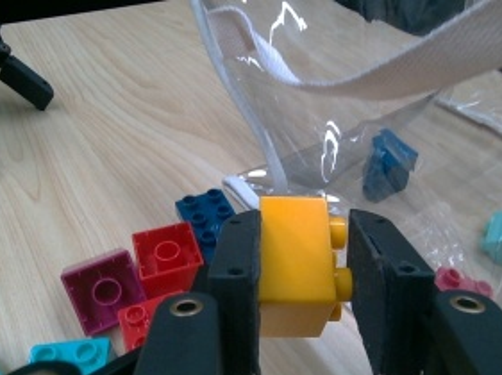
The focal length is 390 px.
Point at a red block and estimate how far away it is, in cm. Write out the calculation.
Position in the image: (168, 256)
Endpoints: (138, 267), (199, 253)
Size in pixels = sqrt((199 - 138)^2 + (267 - 253)^2) = 63 px
Physical size ≈ 3.1 cm
Distance = focal length * physical size / size in pixels = 390 * 3.1 / 63 = 19.2 cm
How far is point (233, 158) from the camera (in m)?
0.30
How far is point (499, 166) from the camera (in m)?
0.31
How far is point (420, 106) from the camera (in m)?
0.37
